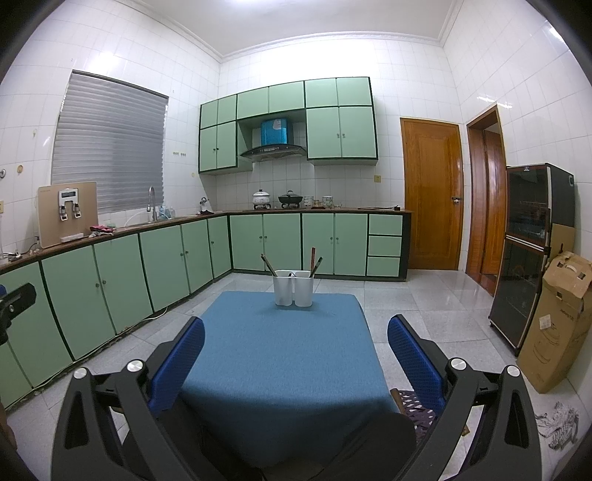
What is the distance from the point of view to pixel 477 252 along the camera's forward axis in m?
2.338

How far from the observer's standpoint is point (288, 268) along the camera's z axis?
8.808ft

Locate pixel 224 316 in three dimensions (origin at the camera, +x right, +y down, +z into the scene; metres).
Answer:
(-0.261, 0.233, 0.776)

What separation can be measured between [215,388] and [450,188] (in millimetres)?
3204

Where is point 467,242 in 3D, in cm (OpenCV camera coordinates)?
(232.1, -13.4, 242.9)

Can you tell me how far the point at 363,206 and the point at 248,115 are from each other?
1.887m

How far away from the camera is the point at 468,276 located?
235.7 cm

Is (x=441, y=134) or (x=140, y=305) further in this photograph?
(x=441, y=134)

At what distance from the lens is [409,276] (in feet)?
8.196

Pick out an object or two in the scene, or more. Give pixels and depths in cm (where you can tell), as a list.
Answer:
- patterned stool [416, 407]
- dark cabinet [533, 252]
- cardboard box [555, 326]
- white two-cup utensil holder [293, 289]: 83.5 cm
- blue cloth [281, 355]: 56.2 cm

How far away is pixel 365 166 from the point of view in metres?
2.668

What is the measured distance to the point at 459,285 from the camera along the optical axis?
83.37 inches

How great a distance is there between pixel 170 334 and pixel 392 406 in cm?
157.9

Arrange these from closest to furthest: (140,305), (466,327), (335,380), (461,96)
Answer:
(335,380), (466,327), (140,305), (461,96)

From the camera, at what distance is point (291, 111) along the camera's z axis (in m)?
2.350

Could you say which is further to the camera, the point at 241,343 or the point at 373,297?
the point at 373,297

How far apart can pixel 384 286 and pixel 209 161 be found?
8.836 feet

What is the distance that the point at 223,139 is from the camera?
262.9cm
